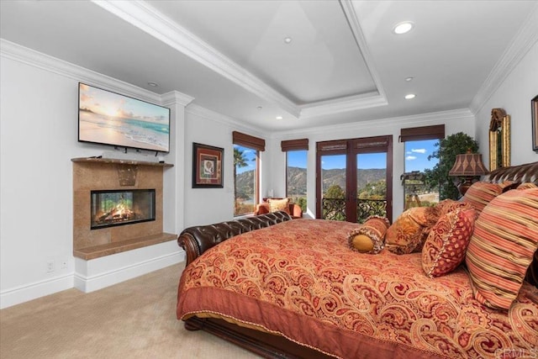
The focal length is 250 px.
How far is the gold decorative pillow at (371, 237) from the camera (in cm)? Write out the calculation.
Endpoints: (348, 236), (385, 236)
Physical size ~ 26.2 cm
Apparent size = 385 - 348 = 37 px
Depth = focal length * physical size / apparent size = 250 * 26.2 / 37 = 177.0 cm
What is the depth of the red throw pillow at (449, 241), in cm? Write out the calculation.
Endpoints: (458, 207), (436, 277)
Physical size ~ 38.2 cm
Apparent size = sqrt((458 - 436)**2 + (277 - 207)**2) = 73 px
Depth = focal length * physical size / apparent size = 250 * 38.2 / 73 = 130.8 cm
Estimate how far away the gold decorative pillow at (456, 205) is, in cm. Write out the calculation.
Endpoints: (437, 213), (476, 209)
Physical size ~ 26.2 cm
Apparent size = sqrt((476 - 437)**2 + (213 - 209)**2) = 39 px
Depth = focal length * physical size / apparent size = 250 * 26.2 / 39 = 167.9 cm
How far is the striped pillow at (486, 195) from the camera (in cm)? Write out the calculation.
Endpoints: (459, 201), (511, 182)
Physical size ~ 39.4 cm
Apparent size = sqrt((511 - 459)**2 + (201 - 182)**2) = 55 px
Depth = focal length * physical size / apparent size = 250 * 39.4 / 55 = 179.1 cm
